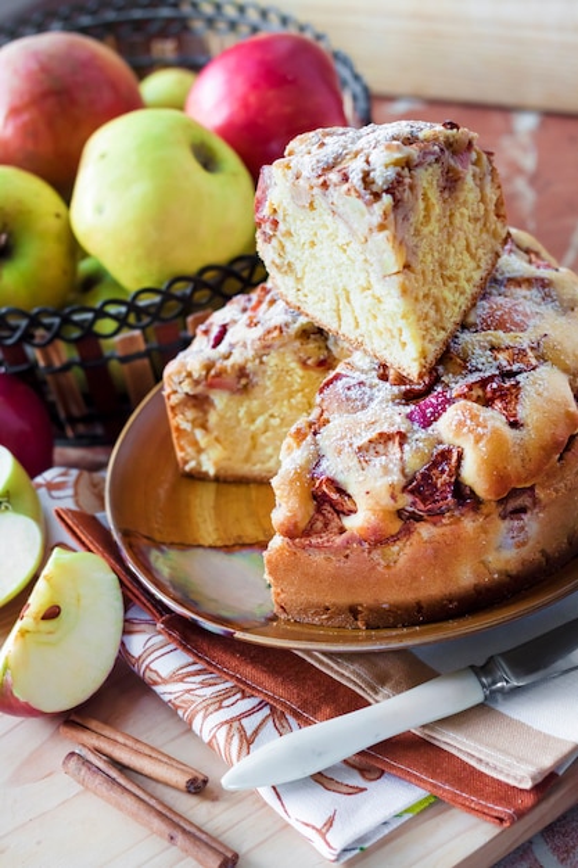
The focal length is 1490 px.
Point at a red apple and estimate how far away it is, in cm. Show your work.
Location: (266, 94)
Endpoints: (189, 114), (337, 76)
Apparent size = √((337 - 189)² + (114 - 76)²) = 153 px
Real size ≈ 7.9 cm
Depth = focal length × real size / apparent size = 1490 × 7.9 / 153 = 76.9 cm
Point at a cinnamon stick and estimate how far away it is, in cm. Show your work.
Location: (147, 809)
Endpoints: (65, 756), (233, 867)
Apparent size = √((233 - 65)² + (867 - 756)²) = 201 px
Real size ≈ 7.3 cm
Depth = focal length × real size / apparent size = 1490 × 7.3 / 201 = 54.1 cm
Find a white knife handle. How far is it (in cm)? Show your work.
Location: (352, 732)
Endpoints: (222, 782), (477, 682)
Apparent size = √((477 - 222)² + (782 - 682)²) = 274 px
Real size ≈ 9.7 cm
Depth = focal length × real size / apparent size = 1490 × 9.7 / 274 = 52.7 cm
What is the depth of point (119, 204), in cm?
69.6
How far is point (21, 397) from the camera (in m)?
0.710
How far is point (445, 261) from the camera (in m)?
0.581
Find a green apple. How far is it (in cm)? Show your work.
Location: (161, 198)
Endpoints: (76, 179), (254, 221)
Apparent size = √((254 - 76)² + (221 - 179)²) = 183 px
Real size ≈ 8.6 cm
Depth = focal length × real size / apparent size = 1490 × 8.6 / 183 = 70.0 cm
